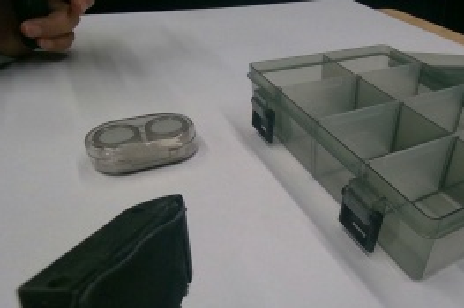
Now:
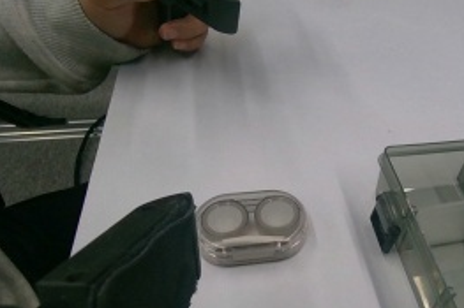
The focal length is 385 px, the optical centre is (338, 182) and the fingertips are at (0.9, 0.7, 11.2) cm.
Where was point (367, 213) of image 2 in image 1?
[249, 122]
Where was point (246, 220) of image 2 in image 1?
[137, 134]
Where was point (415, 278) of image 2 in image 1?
[303, 158]
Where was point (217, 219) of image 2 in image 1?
[109, 136]
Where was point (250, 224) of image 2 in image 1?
[141, 135]
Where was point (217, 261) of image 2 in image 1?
[116, 170]
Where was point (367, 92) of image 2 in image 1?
[237, 62]
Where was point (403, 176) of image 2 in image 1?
[272, 79]
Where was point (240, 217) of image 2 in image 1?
[131, 133]
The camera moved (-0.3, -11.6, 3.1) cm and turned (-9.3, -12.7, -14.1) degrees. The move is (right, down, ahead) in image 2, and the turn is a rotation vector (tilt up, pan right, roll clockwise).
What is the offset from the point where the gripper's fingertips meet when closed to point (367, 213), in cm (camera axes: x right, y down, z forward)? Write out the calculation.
In image 1: (249, 122)
Lens distortion: small
Corrected for the turn = (249, 122) rotated by (9.3, 12.7, 14.1) degrees = (359, 48)
Shift in y = 48 − 213 = -165 px
Pixels from centre = 48 − 182 = -134 px
Depth = (focal length × move down − pixels from centre × move ahead) ÷ shift = (385 × (-11.6) − (-134) × 3.1) ÷ (-165) = (-4466 − (-415.4)) ÷ (-165) = -4050.6 ÷ (-165) = 24.5 cm
Right of the camera = (x − centre x) × depth ÷ focal length = (367 − 338) × 24.5 ÷ 385 = 1.8 cm
Down from the camera = (y − centre y) × depth ÷ focal length = (213 − 182) × 24.5 ÷ 385 = 2.0 cm
From the fingertips = (right, down, depth) − fingertips = (1.8, 2.0, 24.5) − (0.9, 0.7, 11.2) = (0.9, 1.3, 13.3) cm
Would closing now pinch that exact spot? no
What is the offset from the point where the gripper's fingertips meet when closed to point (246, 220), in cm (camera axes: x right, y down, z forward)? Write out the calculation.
In image 1: (137, 134)
Lens distortion: small
Corrected for the turn = (137, 134) rotated by (9.3, 12.7, 14.1) degrees = (253, 39)
Shift in y = 39 − 220 = -181 px
Pixels from centre = 39 − 182 = -143 px
Depth = (focal length × move down − pixels from centre × move ahead) ÷ shift = (385 × (-11.6) − (-143) × 3.1) ÷ (-181) = (-4466 − (-443.3)) ÷ (-181) = -4022.7 ÷ (-181) = 22.2 cm
Right of the camera = (x − centre x) × depth ÷ focal length = (246 − 338) × 22.2 ÷ 385 = -5.3 cm
Down from the camera = (y − centre y) × depth ÷ focal length = (220 − 182) × 22.2 ÷ 385 = 2.2 cm
From the fingertips = (right, down, depth) − fingertips = (-5.3, 2.2, 22.2) − (0.9, 0.7, 11.2) = (-6.2, 1.5, 11.0) cm
Would closing now pinch that exact spot? no
